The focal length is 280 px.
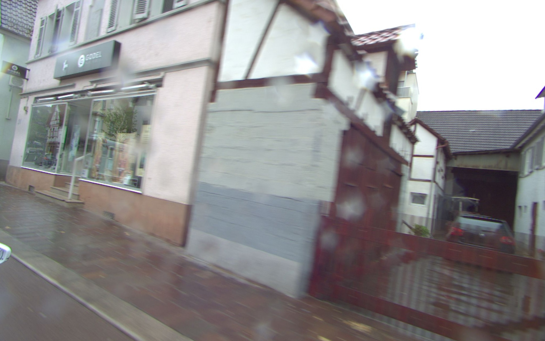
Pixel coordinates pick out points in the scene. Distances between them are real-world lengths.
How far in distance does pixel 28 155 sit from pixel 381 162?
11.9 metres

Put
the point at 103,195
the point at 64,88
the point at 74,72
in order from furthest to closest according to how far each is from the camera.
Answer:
the point at 64,88, the point at 74,72, the point at 103,195

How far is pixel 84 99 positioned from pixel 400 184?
953 cm

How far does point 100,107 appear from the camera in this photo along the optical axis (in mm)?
7848

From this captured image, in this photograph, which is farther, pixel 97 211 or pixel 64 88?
pixel 64 88

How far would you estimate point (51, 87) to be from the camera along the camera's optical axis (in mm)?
9428

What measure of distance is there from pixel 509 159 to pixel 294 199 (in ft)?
58.7

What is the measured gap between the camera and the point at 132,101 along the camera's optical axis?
22.2 ft

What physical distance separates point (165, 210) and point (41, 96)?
803cm

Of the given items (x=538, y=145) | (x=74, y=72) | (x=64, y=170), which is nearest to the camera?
(x=74, y=72)

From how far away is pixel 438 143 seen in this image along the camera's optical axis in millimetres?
13895

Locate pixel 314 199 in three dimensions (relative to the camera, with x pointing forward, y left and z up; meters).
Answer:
(3.84, -0.56, -0.29)

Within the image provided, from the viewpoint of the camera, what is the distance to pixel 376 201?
650cm

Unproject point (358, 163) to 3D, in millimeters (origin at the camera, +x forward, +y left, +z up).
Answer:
(5319, -1610, 271)

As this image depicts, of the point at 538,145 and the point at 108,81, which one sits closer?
the point at 108,81

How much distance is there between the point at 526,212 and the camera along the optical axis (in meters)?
13.7

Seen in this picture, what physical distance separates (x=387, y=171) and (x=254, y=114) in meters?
4.15

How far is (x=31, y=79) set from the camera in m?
10.5

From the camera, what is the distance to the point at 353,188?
17.1 feet

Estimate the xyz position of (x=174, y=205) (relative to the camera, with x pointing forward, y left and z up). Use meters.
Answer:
(5.45, 1.94, -0.51)

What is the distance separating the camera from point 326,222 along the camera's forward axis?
3.93 meters

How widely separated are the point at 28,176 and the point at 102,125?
326cm

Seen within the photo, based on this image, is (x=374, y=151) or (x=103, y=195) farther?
(x=103, y=195)
